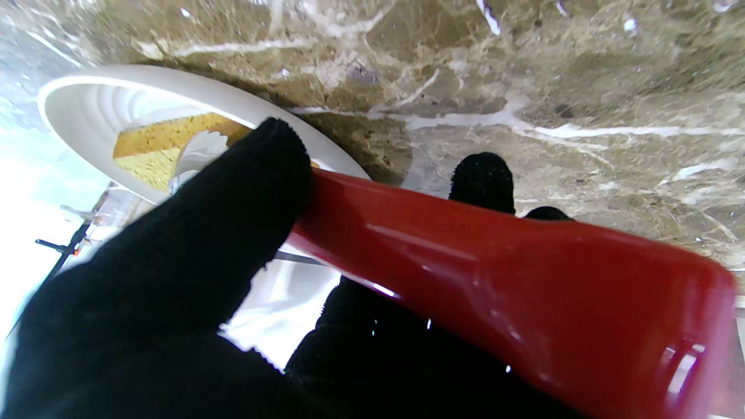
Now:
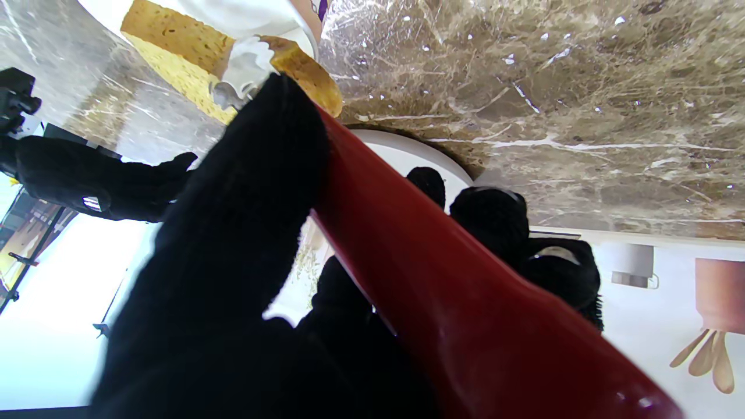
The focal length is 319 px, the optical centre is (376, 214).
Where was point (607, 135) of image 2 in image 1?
[623, 104]
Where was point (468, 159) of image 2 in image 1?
[365, 154]
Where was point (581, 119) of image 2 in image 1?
[586, 53]
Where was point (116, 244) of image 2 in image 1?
out of view
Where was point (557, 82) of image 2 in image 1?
out of view
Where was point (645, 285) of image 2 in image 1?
hidden
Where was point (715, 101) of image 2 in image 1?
out of view
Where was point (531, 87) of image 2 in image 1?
out of view
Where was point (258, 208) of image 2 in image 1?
on the gripper
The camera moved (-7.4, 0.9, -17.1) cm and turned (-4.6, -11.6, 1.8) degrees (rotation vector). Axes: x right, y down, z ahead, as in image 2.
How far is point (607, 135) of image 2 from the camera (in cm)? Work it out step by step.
In image 1: (623, 104)
Lens distortion: small
Without the rotation = (623, 104) rotated by (4.6, 11.6, -1.8) degrees = (756, 35)
Parallax in x = 756 - 607 = 149 px
Pixels from centre = 756 - 376 = 380 px
Depth = (focal length × move right - pixels from centre × move ahead) / parallax = (319 × (-7.4) - 380 × (-17.1)) / 149 = (-2360.6 - (-6498)) / 149 = 4137.4 / 149 = 27.8 cm
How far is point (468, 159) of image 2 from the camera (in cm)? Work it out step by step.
In image 1: (365, 154)
Lens distortion: small
Without the rotation = (365, 154) rotated by (4.6, 11.6, -1.8) degrees = (428, 125)
Parallax in x = 428 - 468 = -40 px
Pixels from centre = 428 - 376 = 52 px
Depth = (focal length × move right - pixels from centre × move ahead) / parallax = (319 × (-7.4) - 52 × (-17.1)) / (-40) = (-2360.6 - (-889.2)) / (-40) = -1471.4 / (-40) = 36.8 cm
